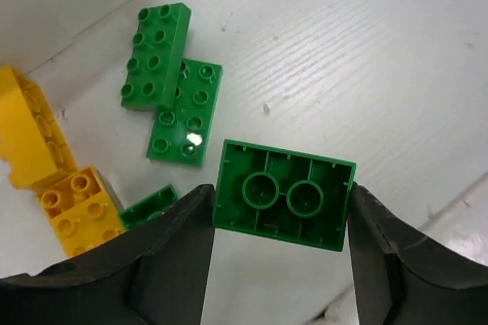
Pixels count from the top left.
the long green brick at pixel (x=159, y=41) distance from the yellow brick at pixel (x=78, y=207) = 10 centimetres.
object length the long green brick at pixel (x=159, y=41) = 6 centimetres.
